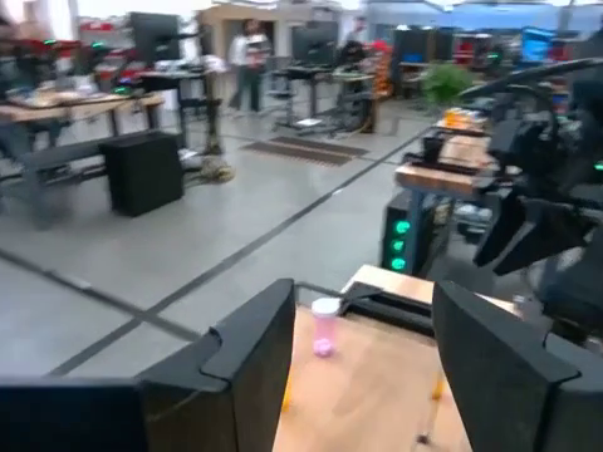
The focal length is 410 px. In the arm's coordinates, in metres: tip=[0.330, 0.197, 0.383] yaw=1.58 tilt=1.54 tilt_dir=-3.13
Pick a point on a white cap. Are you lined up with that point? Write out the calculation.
White cap: at (324, 305)
Spot straight below the gripper: below the picture
Offset right in the picture ≈ -0.015 m
Offset up in the picture ≈ 0.284 m
Picture right, in the arm's axes = (cos(yaw), sin(yaw)) = (cos(1.58), sin(1.58)) = (-0.009, 1.000)
Picture up, in the arm's axes = (-sin(yaw), cos(yaw)) = (-1.000, -0.009)
Move = offset right × picture right + offset up × picture up = -0.015 × (-0.009, 1.000) + 0.284 × (-1.000, -0.009) = (-0.284, -0.018) m
Goal = tip + move = (0.330, 0.197) + (-0.284, -0.018) = (0.046, 0.179) m
Length of the move = √((-0.284)² + (-0.018)²) = 0.285 m
Lined up (within 0.02 m)? 0.285 ≥ 0.02, so no
